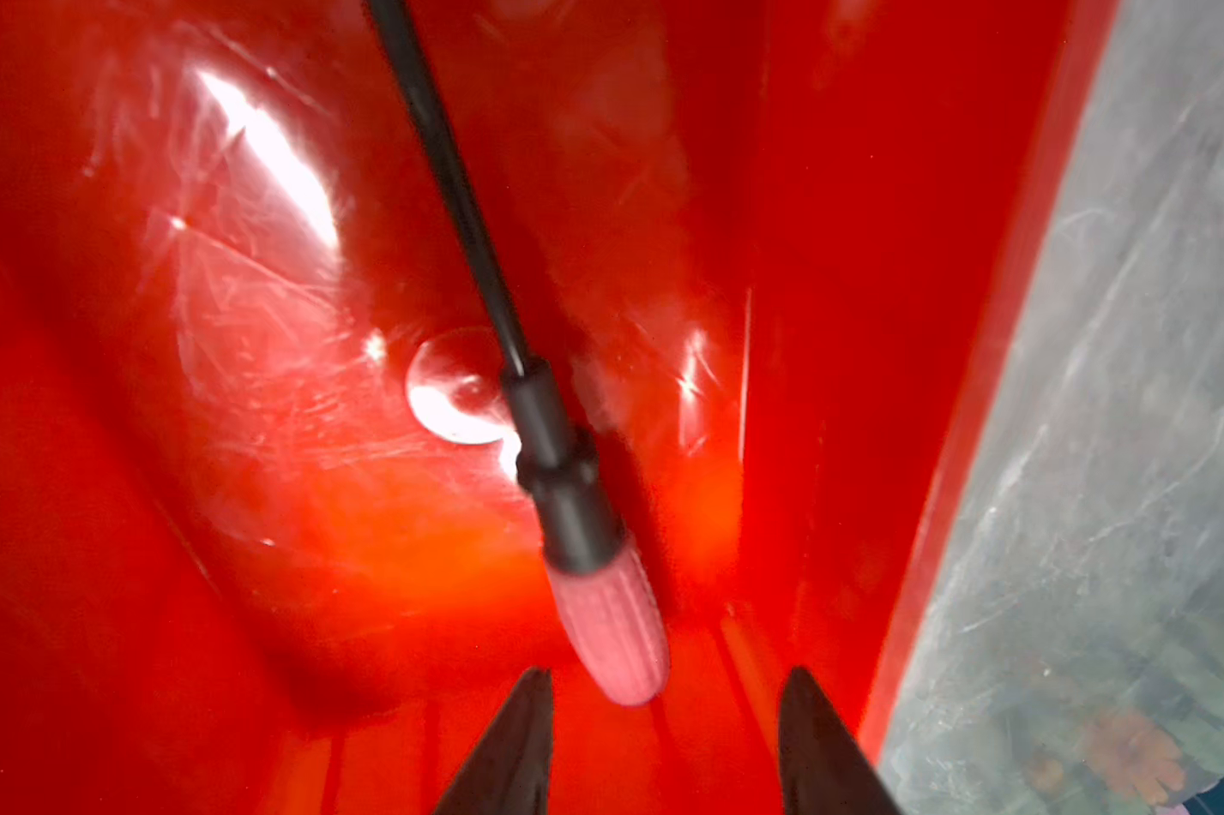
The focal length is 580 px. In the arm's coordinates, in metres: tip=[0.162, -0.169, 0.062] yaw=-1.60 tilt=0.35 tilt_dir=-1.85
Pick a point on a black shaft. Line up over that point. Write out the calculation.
Black shaft: pixel (390, 13)
Where the gripper would land: (638, 548)
Error right in the picture ≈ -0.026 m
Error up in the picture ≈ 0.090 m
Picture right, in the arm's axes = (cos(yaw), sin(yaw)) = (cos(-1.60), sin(-1.60)) = (-0.029, -1.000)
Picture up, in the arm's axes = (-sin(yaw), cos(yaw)) = (1.000, -0.029)
Move = error right · picture right + error up · picture up = -0.026 · (-0.029, -1.000) + 0.090 · (1.000, -0.029) = (0.091, 0.023) m
Target = tip + move = (0.162, -0.169) + (0.091, 0.023) = (0.253, -0.146) m
Length of the move = √(0.091² + 0.023²) = 0.094 m
Lined up already (within 0.02 m)? 0.094 ≥ 0.02, so no
